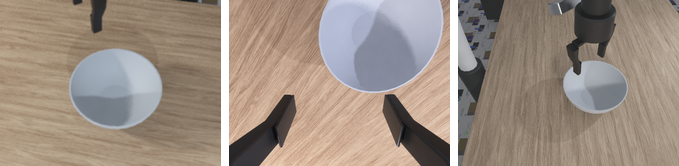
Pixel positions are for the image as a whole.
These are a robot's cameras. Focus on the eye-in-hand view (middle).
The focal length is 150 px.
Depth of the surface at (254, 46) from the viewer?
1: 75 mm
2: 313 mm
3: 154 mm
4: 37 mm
2
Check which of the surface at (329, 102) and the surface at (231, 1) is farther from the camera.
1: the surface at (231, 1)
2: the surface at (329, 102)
2
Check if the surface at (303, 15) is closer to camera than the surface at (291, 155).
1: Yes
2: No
1
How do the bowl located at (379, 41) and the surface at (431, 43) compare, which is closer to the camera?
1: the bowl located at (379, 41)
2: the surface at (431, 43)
2
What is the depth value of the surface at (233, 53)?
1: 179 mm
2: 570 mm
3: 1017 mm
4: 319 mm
4
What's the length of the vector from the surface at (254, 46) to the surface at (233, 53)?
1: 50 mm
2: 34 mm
1
